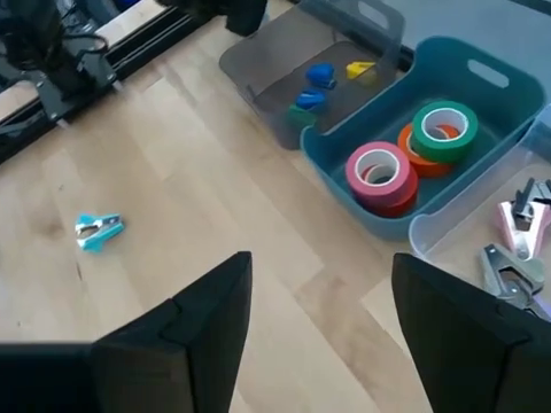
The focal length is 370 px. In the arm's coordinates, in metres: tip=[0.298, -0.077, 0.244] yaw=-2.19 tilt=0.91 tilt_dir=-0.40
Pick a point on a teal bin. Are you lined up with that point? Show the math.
Teal bin: pixel (499, 106)
Spot straight below the gripper: (381, 370)
Offset right in the picture ≈ 0.148 m
Offset up in the picture ≈ 0.240 m
Picture right, in the arm's axes = (cos(yaw), sin(yaw)) = (cos(-2.19), sin(-2.19)) = (-0.580, -0.814)
Picture up, in the arm's axes = (-sin(yaw), cos(yaw)) = (0.814, -0.580)
Move = offset right * picture right + offset up * picture up = 0.148 * (-0.580, -0.814) + 0.240 * (0.814, -0.580) = (0.110, -0.260) m
Goal = tip + move = (0.298, -0.077) + (0.110, -0.260) = (0.408, -0.337) m
Distance to move = sqrt(0.110^2 + (-0.260)^2) = 0.282 m
Lined up (within 0.02 m)? 0.282 >= 0.02, so no
